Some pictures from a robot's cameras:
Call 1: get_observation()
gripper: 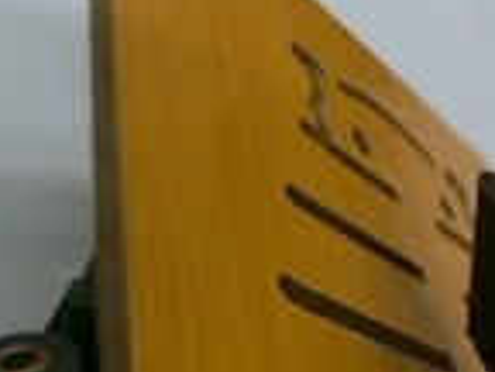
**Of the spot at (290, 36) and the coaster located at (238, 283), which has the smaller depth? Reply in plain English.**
The coaster located at (238, 283) is closer to the camera.

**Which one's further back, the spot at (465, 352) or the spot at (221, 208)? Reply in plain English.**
That's the spot at (465, 352).

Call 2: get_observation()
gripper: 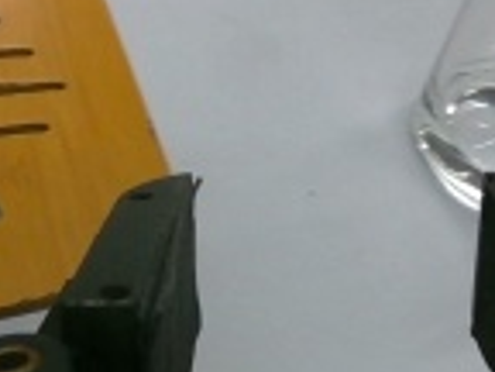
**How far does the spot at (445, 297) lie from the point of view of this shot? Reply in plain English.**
Its depth is about 20.9 centimeters.

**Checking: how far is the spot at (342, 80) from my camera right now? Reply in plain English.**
25.6 centimeters or so.

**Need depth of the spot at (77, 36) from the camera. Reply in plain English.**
Somewhere near 23.7 centimeters.

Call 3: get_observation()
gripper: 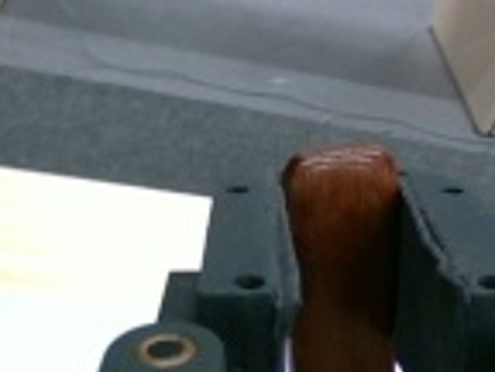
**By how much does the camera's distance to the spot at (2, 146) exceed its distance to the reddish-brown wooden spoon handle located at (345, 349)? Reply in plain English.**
The spot at (2, 146) sits 127.6 centimeters further back.

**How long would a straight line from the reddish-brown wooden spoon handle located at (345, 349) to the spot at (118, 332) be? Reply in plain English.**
Close to 19.7 centimeters.

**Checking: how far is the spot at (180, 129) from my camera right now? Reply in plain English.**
Roughly 153.9 centimeters.

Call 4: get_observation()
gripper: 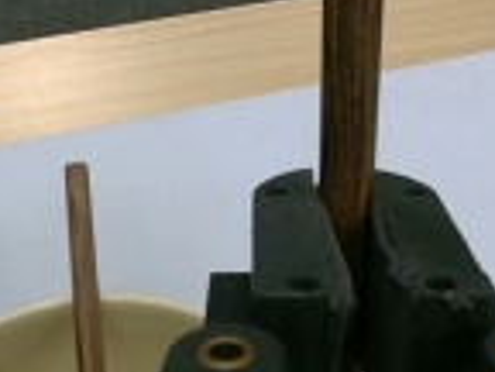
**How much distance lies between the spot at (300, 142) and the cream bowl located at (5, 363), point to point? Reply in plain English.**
Close to 18.1 centimeters.

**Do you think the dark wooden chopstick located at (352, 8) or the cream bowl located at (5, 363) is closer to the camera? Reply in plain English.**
The dark wooden chopstick is nearer the lens.

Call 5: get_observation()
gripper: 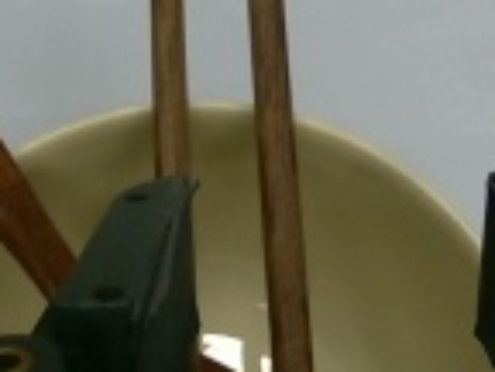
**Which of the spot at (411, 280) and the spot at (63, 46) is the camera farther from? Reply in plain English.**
The spot at (63, 46) is deeper.

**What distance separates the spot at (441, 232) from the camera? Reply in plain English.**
It's roughly 13.9 centimeters from the lens.

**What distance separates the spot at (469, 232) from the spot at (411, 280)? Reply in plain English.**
Roughly 2.1 centimeters in a straight line.

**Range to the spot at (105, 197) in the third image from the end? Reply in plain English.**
Roughly 35.8 centimeters from the viewpoint.

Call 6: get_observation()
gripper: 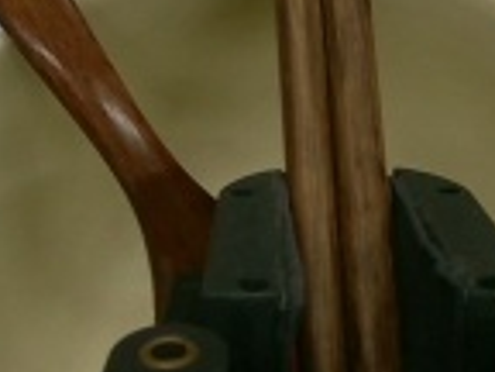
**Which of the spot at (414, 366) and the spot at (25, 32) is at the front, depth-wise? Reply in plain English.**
The spot at (414, 366) is the nearer one.

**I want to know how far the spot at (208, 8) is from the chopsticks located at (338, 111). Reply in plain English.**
About 3.9 centimeters, straight-line.

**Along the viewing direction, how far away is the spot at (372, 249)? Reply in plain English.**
Maybe 9.2 centimeters.

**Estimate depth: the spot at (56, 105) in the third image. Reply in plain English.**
It's about 150.0 centimeters away.

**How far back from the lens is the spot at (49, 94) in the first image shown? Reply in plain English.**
About 17.4 centimeters from the camera.

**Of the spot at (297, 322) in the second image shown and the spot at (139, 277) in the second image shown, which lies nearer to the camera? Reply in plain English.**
The spot at (139, 277) in the second image shown is the nearer one.

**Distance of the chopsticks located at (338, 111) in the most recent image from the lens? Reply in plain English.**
It's roughly 9.6 centimeters from the lens.

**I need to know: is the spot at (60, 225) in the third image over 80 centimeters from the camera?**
no

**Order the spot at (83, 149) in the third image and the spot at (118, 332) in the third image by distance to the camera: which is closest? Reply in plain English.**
The closer one is the spot at (118, 332) in the third image.

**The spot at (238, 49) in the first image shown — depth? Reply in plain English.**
That's 9.8 centimeters.

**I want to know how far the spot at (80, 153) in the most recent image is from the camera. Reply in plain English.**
Close to 13.1 centimeters.

